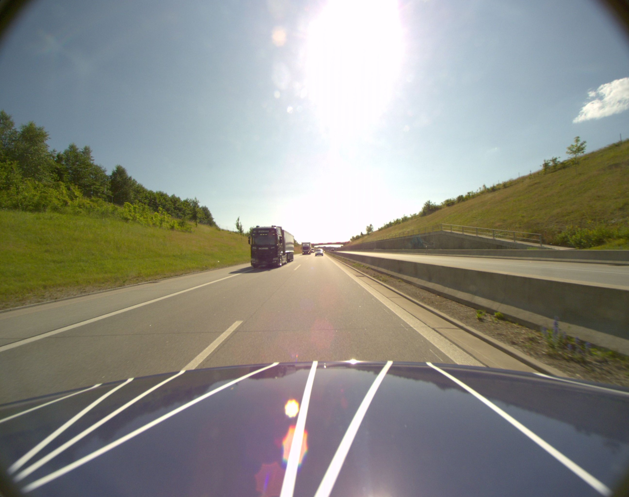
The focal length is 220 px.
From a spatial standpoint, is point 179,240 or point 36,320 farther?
point 179,240

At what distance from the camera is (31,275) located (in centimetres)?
946

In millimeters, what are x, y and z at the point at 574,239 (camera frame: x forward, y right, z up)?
(17914, 20959, 950)

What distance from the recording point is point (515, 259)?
18.5 metres

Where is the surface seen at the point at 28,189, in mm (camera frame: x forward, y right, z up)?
(18078, -23487, 5002)

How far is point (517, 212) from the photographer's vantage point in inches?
1136

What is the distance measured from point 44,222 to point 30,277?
9.51m

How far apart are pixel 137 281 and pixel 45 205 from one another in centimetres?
1197

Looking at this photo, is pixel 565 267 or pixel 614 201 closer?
pixel 565 267

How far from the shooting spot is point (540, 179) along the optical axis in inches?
1447

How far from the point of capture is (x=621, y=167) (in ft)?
80.3

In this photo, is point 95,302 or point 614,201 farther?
point 614,201

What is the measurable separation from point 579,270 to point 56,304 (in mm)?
22490

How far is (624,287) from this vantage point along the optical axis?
22.4 ft

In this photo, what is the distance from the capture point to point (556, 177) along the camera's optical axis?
110 ft

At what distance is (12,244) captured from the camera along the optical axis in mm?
11515

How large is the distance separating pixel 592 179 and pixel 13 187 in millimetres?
56719

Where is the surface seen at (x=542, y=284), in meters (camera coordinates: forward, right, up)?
(7.63, 7.85, -1.16)

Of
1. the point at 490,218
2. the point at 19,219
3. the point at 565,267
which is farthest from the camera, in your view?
the point at 490,218

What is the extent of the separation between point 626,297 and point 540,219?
2438 centimetres

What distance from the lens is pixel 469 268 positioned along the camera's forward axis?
13.1m

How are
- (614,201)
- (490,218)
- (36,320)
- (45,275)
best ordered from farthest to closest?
(490,218) > (614,201) > (45,275) > (36,320)

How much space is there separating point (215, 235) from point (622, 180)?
56192mm
